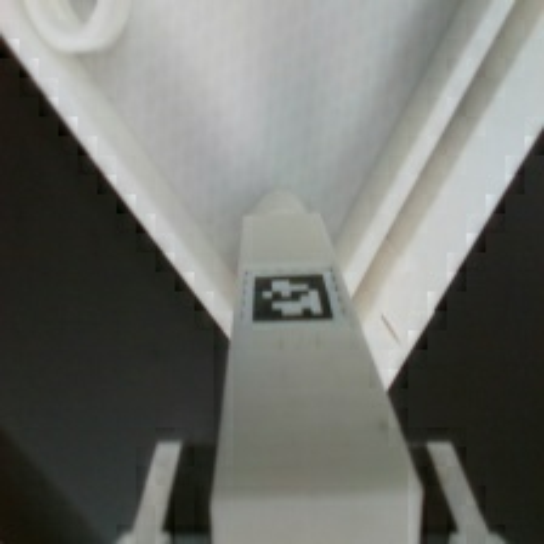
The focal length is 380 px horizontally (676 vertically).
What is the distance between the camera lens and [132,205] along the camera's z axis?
0.487ft

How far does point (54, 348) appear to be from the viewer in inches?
7.37

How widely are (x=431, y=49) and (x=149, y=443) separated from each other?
0.562 feet

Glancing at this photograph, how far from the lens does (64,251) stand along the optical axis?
179 millimetres

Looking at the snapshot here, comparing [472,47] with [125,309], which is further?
[125,309]

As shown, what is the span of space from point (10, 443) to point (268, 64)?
0.550ft

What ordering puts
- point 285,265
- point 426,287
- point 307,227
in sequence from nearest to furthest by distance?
point 285,265 < point 307,227 < point 426,287

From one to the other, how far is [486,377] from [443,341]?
0.090 feet

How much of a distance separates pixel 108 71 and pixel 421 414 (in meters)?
0.18

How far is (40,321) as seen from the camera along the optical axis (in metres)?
0.18

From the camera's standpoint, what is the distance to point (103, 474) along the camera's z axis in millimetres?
200

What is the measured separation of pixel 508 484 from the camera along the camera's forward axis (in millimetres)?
212

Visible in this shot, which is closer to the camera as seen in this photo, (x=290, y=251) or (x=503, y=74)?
(x=290, y=251)

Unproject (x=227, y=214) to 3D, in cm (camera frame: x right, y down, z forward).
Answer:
(-2.2, -1.4, 17.7)

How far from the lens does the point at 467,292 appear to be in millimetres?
191

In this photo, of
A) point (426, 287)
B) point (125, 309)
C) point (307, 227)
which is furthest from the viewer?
point (125, 309)

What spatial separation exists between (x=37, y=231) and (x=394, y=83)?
16.6 centimetres

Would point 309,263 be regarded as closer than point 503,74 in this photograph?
Yes

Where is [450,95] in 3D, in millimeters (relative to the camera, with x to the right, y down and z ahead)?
(67, -37, 149)

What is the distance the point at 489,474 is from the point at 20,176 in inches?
9.84

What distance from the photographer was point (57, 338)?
0.612 feet

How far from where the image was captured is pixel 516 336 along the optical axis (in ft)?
0.65

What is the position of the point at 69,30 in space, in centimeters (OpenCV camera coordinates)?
(-7.6, -4.9, 14.2)
